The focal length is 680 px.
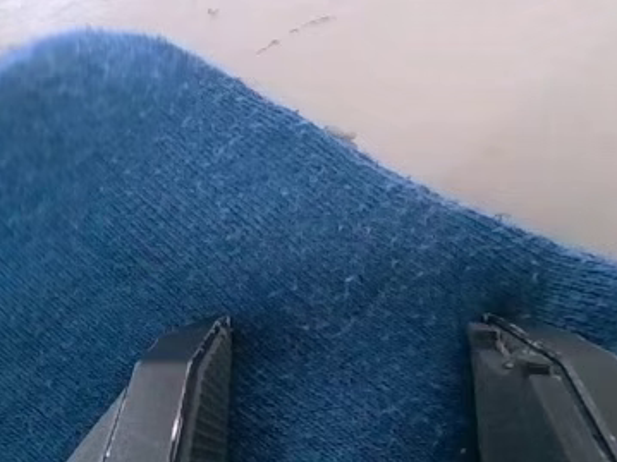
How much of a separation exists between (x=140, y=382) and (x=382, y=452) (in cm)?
3.4

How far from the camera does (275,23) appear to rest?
150 mm

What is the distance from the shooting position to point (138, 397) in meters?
0.073

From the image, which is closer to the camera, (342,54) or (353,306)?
(353,306)

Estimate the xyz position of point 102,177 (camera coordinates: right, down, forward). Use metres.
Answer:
(-0.033, -0.008, 0.107)

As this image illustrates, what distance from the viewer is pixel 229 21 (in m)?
0.152

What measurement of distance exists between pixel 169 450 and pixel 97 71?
0.073 meters

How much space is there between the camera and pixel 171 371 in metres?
0.080

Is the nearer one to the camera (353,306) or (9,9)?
(353,306)

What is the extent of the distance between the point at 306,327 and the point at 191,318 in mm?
17

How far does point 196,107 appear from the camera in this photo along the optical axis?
111 millimetres

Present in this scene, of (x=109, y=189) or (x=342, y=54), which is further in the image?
(x=342, y=54)

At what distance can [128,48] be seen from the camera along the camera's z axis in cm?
11.8

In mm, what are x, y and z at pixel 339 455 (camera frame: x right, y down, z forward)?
(4, 30, 90)

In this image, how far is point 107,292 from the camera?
101 mm

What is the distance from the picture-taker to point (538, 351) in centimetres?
8.3

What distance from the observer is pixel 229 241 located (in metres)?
0.102

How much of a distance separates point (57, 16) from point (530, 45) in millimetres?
106

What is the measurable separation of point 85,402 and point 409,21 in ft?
0.336

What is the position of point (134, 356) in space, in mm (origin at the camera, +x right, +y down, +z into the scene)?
(-26, 19, 98)
